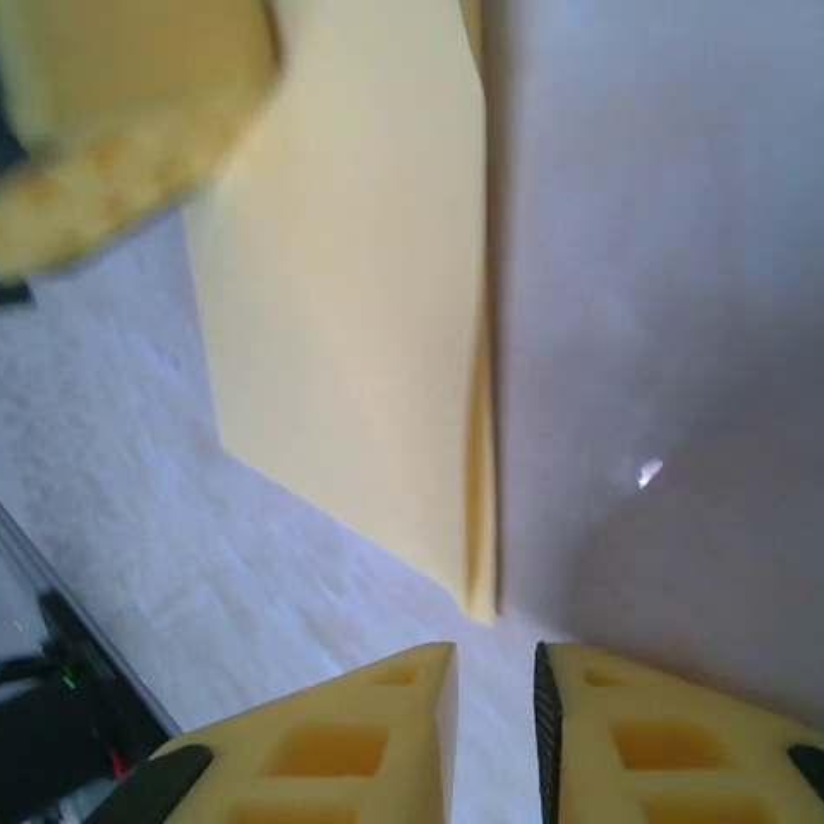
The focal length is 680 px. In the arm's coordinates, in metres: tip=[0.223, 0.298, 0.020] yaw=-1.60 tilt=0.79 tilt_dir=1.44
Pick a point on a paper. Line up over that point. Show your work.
Paper: pixel (339, 230)
Going straight down, the gripper lands at: (551, 639)
Gap right in the image ≈ -0.045 m
Gap up in the image ≈ 0.056 m
Image right, in the arm's axes = (cos(yaw), sin(yaw)) = (cos(-1.60), sin(-1.60)) = (-0.029, -1.000)
Image up, in the arm's axes = (-sin(yaw), cos(yaw)) = (1.000, -0.029)
Move = gap right · image right + gap up · image up = -0.045 · (-0.029, -1.000) + 0.056 · (1.000, -0.029) = (0.057, 0.043) m
Goal = tip + move = (0.223, 0.298) + (0.057, 0.043) = (0.280, 0.341) m
Distance to move = √(0.057² + 0.043²) = 0.071 m
Already lined up (within 0.02 m)? 0.071 ≥ 0.02, so no
